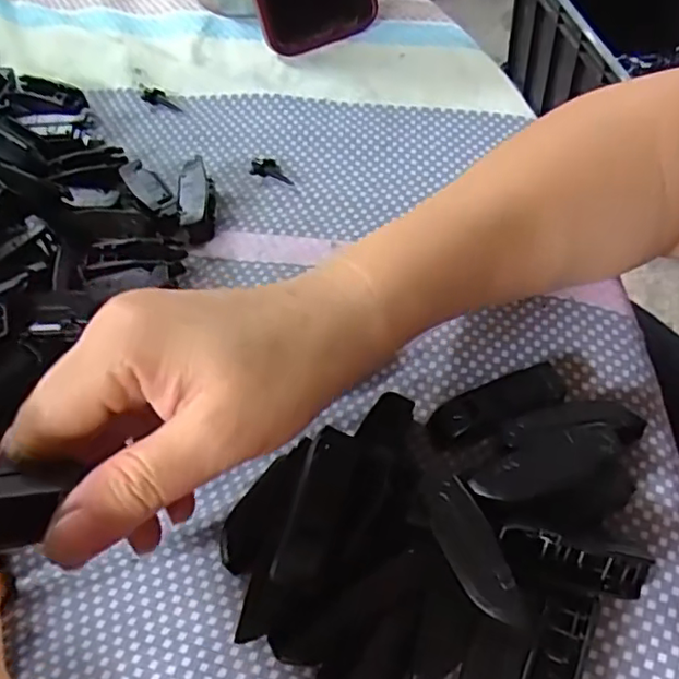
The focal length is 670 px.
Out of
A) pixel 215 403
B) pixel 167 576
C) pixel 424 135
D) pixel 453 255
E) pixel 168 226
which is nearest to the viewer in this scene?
pixel 215 403

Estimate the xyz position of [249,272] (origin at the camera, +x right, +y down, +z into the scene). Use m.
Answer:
(-0.044, -0.033, 0.333)

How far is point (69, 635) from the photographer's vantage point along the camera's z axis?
24.6 cm

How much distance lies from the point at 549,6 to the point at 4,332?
135.9cm

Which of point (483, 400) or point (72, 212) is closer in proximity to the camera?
point (483, 400)

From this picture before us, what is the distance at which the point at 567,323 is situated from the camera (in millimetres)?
301

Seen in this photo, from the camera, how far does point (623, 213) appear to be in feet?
0.89

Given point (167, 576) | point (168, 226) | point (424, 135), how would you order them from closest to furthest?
point (167, 576), point (168, 226), point (424, 135)

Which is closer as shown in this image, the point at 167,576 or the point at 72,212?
the point at 167,576

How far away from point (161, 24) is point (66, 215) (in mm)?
195

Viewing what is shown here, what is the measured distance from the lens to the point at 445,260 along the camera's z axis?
0.752 feet

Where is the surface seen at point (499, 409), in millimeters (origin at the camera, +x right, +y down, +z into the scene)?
(63, 28, 264)

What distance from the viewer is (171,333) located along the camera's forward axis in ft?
0.62

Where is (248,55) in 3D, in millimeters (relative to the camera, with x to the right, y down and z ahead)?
(-58, -182, 433)

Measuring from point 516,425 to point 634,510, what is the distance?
54mm

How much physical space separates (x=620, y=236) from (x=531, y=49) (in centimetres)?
146.2

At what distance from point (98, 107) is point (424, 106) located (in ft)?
0.65

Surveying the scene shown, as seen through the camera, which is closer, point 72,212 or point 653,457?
point 653,457

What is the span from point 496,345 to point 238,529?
0.444 ft

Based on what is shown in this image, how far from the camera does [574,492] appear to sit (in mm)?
231

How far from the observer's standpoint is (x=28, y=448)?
19.2cm

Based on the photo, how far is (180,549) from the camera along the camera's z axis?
0.26 m

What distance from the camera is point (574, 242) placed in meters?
0.27
